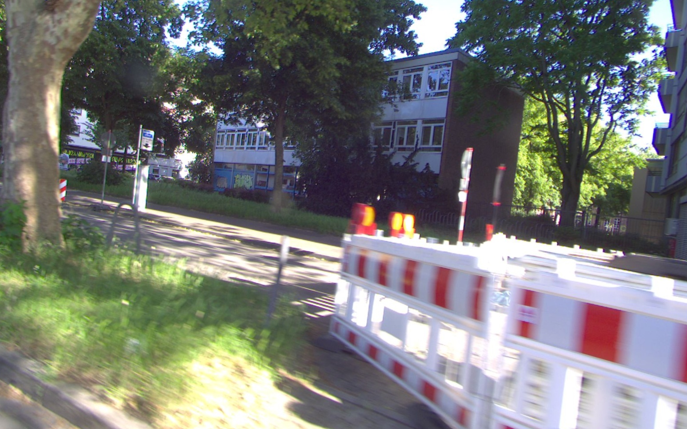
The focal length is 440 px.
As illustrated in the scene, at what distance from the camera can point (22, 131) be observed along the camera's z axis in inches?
200

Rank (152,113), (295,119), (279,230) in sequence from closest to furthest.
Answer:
(279,230) < (295,119) < (152,113)

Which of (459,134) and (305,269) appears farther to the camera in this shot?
(459,134)

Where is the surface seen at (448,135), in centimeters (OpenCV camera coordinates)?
(706, -515, 2969)

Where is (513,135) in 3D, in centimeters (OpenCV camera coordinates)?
(1397, -628, 3626)

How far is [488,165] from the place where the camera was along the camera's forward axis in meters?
33.9

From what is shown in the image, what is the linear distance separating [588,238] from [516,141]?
47.6 ft

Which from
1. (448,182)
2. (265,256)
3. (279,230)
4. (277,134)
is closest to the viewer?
(265,256)

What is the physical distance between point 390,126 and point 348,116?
1734 cm

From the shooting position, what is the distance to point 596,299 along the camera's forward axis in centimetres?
223

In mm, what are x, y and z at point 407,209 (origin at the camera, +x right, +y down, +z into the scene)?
(4270, -332, 29308)

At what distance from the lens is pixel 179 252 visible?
948cm

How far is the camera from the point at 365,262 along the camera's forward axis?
3.97 metres

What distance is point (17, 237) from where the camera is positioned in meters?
4.84

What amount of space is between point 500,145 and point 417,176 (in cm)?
1053

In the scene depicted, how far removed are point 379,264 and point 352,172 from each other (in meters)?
23.0

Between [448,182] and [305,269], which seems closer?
[305,269]

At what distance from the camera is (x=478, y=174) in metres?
32.9

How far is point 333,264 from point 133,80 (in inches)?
785

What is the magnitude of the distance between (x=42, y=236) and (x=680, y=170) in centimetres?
2514

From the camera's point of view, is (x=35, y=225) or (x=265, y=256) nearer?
(x=35, y=225)

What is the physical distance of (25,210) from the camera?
5025 millimetres

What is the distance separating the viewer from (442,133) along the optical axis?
3001cm
